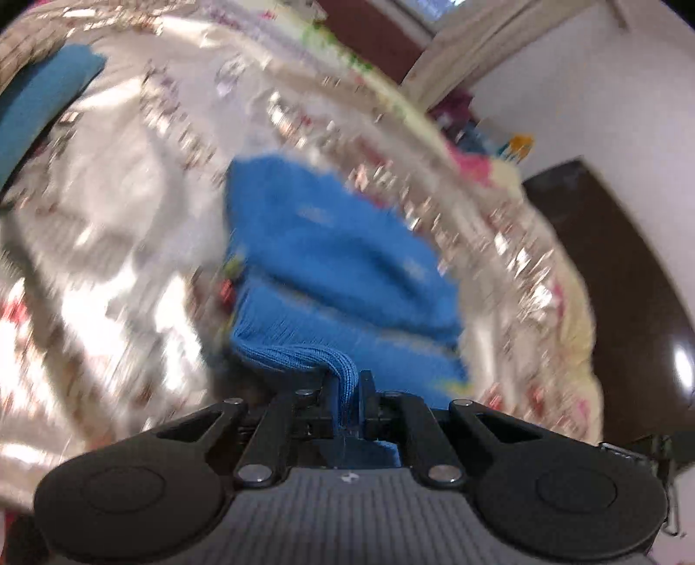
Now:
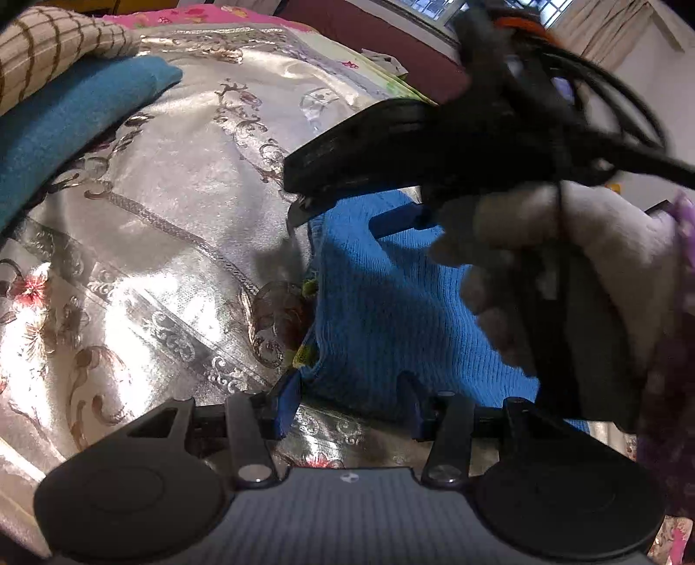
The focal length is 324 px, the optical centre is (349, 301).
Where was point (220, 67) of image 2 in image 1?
[141, 44]
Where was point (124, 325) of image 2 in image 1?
[100, 329]
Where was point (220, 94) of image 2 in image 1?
[142, 82]
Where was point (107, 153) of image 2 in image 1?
[46, 159]
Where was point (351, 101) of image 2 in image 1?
[264, 66]
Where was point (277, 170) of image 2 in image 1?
[196, 157]
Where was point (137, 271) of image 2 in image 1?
[98, 281]
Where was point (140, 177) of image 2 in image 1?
[80, 186]
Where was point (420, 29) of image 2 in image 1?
out of view
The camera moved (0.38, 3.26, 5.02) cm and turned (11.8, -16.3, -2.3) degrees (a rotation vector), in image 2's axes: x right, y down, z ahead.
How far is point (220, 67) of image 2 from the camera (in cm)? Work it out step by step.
In image 1: (141, 44)
Lens distortion: too large to triangulate
Depth ≈ 31.0 cm
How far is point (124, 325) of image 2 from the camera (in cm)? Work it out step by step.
In image 1: (100, 329)
Lens distortion: too large to triangulate
Depth ≈ 11.8 cm
